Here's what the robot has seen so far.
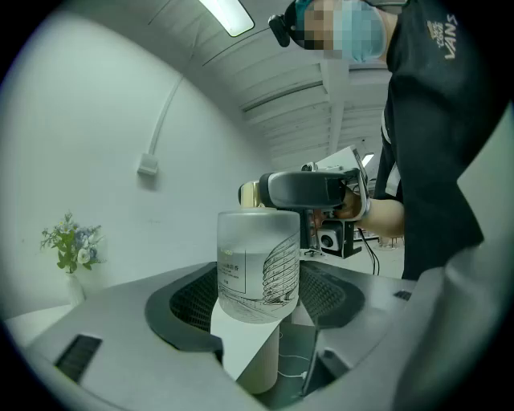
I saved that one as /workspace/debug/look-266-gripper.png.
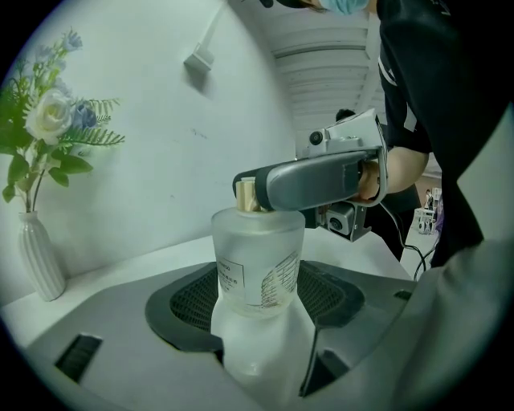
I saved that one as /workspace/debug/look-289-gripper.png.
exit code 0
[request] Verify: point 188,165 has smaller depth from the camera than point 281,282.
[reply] No.
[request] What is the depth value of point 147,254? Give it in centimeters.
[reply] 22.2
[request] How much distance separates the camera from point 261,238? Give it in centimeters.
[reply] 6.6
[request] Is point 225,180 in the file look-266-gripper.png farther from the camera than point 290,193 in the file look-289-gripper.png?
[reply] Yes.
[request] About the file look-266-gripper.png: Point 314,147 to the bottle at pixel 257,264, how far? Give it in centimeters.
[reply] 333.5
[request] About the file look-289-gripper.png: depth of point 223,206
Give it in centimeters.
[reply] 47.1
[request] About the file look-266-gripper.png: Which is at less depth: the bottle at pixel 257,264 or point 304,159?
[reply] bottle at pixel 257,264
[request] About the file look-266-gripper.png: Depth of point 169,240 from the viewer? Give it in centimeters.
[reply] 55.7
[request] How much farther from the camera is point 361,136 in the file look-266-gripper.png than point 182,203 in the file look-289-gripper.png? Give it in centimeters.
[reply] 172.0
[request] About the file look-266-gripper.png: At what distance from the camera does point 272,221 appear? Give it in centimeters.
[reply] 6.9
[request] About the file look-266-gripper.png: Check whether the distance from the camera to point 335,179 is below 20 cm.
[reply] Yes.
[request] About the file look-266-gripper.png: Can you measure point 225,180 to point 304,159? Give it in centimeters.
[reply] 285.3
